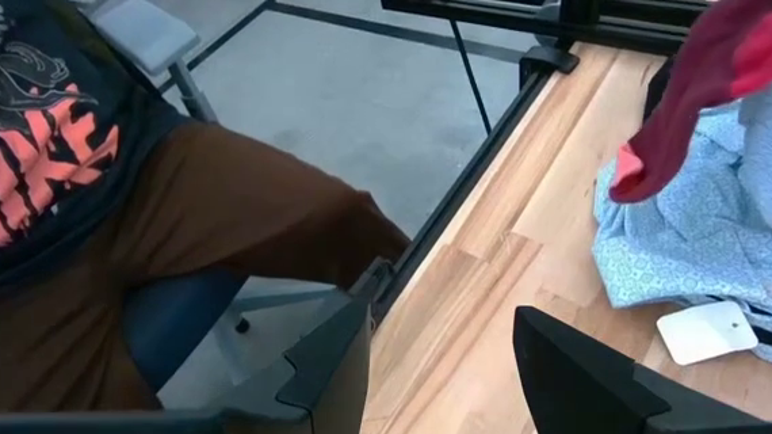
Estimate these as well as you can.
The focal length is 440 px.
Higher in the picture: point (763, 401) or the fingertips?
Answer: the fingertips
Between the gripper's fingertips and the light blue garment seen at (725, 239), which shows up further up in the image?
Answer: the light blue garment seen at (725, 239)
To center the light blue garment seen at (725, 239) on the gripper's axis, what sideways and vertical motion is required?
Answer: right: 0.211 m; down: 0.045 m
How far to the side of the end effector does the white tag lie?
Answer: right: 0.192 m
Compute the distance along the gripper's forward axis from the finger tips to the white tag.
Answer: 0.157 m
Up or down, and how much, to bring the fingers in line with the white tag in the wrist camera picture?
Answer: down: 0.099 m
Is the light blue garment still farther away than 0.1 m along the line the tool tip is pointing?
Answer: yes
